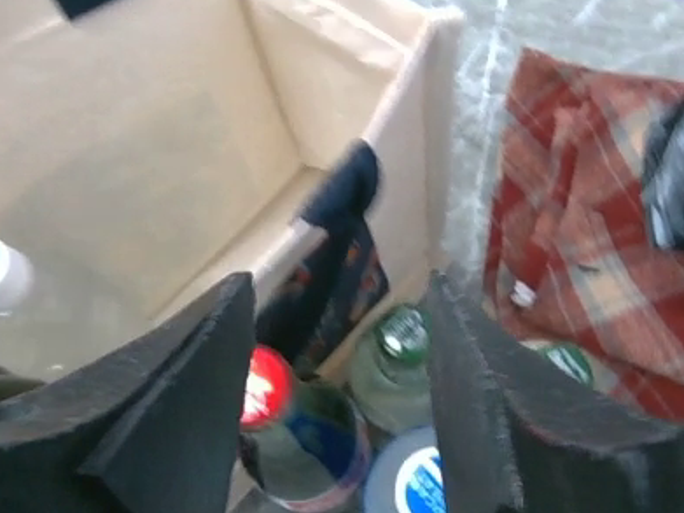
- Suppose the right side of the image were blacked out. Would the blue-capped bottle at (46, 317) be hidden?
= no
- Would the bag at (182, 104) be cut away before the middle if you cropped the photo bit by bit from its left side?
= yes
